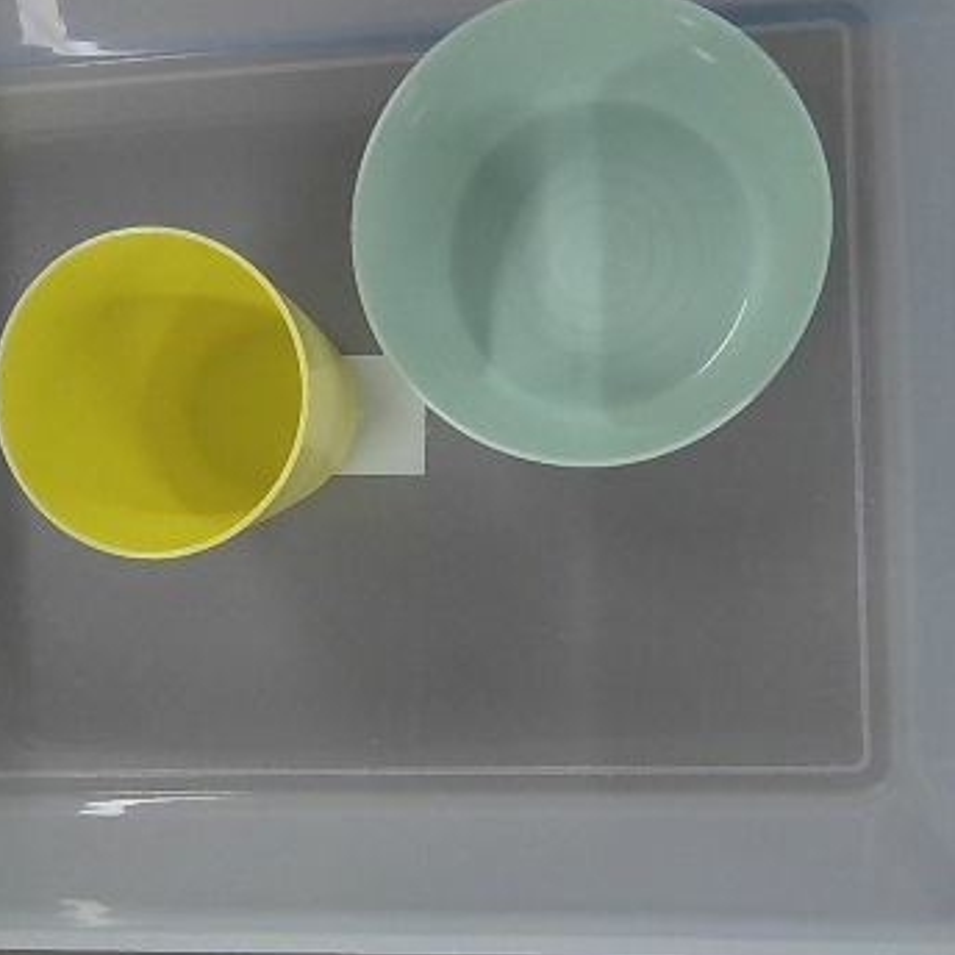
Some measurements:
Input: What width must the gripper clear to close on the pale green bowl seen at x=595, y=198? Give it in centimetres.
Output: 11.9
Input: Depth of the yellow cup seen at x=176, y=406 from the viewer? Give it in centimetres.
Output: 36.8
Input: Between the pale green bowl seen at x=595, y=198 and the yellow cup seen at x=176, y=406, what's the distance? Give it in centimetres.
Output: 13.3
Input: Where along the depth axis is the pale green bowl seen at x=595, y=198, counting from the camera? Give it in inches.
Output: 14.3
